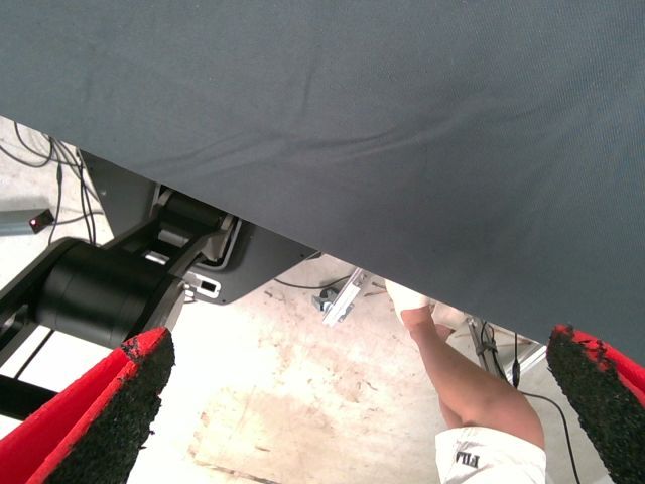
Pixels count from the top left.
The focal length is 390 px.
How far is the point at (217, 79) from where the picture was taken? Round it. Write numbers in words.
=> twenty-two centimetres
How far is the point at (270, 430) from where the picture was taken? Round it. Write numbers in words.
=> one hundred ninety-two centimetres
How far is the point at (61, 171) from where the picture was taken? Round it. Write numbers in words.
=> one hundred twenty-six centimetres
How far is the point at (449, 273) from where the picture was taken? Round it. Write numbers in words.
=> twenty-seven centimetres
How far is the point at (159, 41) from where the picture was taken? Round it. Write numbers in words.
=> twenty-one centimetres
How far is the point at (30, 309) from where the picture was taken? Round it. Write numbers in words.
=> forty-seven centimetres
